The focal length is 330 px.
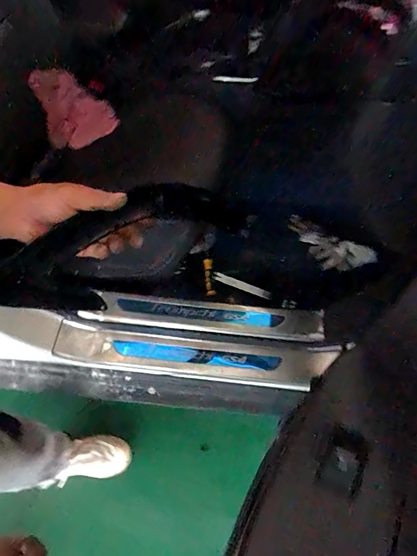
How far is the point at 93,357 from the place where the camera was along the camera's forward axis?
2.504ft

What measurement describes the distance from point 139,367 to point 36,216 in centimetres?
49.5

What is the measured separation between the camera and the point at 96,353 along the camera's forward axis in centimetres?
76.7

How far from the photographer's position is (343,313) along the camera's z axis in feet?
2.784

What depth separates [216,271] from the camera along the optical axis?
960 mm

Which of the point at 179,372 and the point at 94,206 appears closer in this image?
the point at 94,206

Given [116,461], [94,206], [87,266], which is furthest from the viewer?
[116,461]

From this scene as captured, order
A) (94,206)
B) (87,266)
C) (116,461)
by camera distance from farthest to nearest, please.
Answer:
1. (116,461)
2. (87,266)
3. (94,206)

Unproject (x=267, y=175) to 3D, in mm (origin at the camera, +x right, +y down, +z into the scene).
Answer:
(66, -116, 372)

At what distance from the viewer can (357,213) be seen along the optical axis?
0.430 meters

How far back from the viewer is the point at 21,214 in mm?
376

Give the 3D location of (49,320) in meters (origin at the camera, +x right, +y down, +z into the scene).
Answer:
(-0.362, 0.097, 0.751)

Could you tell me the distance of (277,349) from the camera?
0.774 meters

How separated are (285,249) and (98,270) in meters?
0.444

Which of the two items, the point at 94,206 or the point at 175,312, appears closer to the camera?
the point at 94,206

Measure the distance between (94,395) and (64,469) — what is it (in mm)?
265

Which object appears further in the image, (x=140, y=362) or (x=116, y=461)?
(x=116, y=461)

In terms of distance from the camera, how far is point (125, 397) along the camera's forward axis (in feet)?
2.669

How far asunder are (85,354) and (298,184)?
24.49 inches

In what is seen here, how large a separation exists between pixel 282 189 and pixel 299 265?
448mm

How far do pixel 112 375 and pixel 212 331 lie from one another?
0.264 m

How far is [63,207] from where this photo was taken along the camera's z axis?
0.373 meters

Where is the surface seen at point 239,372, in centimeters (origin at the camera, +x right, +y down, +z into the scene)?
(7.3, 22.3, 77.3)
